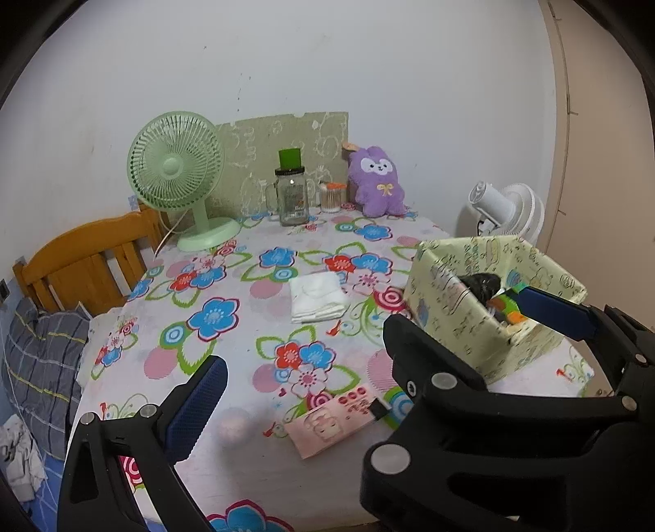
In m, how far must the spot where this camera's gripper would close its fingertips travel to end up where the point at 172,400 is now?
0.08

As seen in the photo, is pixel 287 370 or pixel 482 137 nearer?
pixel 287 370

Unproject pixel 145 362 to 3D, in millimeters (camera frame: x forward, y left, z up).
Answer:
(261, 249, -103)

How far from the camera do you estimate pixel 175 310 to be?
0.35 metres

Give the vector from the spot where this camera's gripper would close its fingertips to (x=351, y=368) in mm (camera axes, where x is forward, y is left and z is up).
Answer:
(129, -23, -54)

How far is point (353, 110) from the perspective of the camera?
1.922ft

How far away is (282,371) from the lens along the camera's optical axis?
0.855ft

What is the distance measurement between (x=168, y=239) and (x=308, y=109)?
541mm

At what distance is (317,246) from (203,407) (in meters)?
0.44

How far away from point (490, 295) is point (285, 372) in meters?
0.26

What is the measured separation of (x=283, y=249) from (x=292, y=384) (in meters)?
0.31

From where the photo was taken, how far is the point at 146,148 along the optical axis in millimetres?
337

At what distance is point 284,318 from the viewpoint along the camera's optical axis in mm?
330

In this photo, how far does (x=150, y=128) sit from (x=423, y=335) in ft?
1.80

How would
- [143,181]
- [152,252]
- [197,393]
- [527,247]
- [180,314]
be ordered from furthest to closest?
[152,252] > [143,181] > [180,314] > [527,247] > [197,393]

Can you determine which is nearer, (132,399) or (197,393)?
(197,393)

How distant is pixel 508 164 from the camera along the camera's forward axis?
0.76 meters

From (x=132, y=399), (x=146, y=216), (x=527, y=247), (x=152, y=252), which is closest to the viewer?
(x=132, y=399)

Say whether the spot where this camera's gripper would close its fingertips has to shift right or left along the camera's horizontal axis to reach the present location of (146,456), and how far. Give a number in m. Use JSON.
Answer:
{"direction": "left", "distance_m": 0.052}

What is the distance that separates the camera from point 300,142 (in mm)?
612

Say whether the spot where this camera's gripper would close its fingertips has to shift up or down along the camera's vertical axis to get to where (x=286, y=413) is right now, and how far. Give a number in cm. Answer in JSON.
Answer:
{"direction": "down", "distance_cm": 8.8}

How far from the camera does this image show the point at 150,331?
310 millimetres

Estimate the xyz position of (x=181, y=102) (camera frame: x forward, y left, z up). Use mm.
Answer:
(453, 398, 493)

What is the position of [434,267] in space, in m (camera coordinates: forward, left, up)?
(0.243, -0.108, 0.019)

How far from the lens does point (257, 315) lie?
0.34 m

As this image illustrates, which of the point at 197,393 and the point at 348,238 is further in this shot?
the point at 348,238

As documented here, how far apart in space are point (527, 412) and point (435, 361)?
0.04 meters
